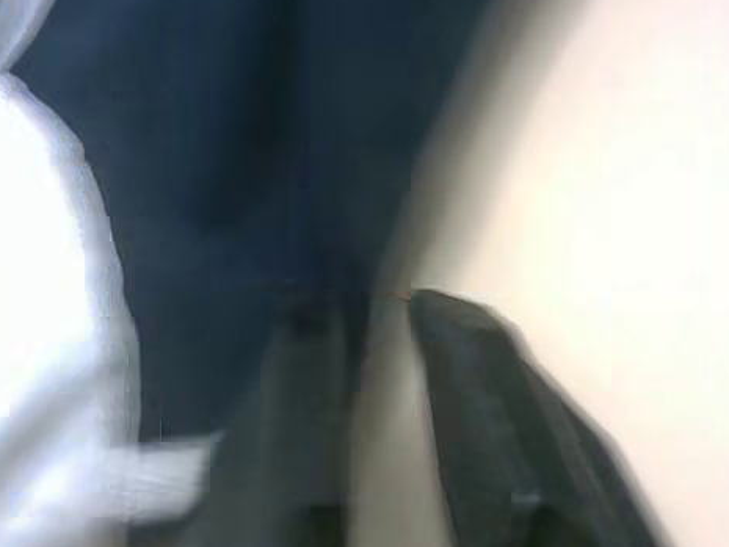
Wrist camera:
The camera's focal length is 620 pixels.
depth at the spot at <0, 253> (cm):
12
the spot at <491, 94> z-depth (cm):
12
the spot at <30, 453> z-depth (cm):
9
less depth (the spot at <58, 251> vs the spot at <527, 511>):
spot at <527, 511>
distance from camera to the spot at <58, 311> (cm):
11
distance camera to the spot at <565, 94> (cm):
12
